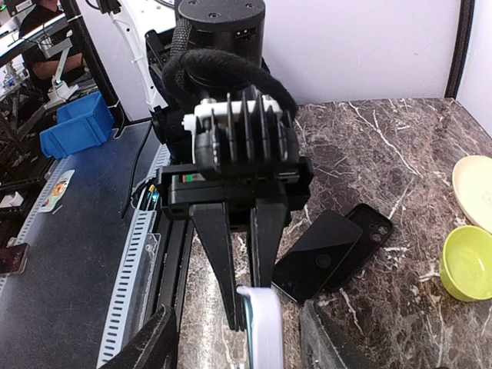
1. How far the fingers are from the green bowl located at <460, 249> in cm? Number only.
38.6
2. Right or left: which way to slide the gripper toward the phone located at <310, 263>?
right
3. Would moving the gripper 30 centimeters in its pointing direction leave it still before the phone located at <310, 263>?
Nope
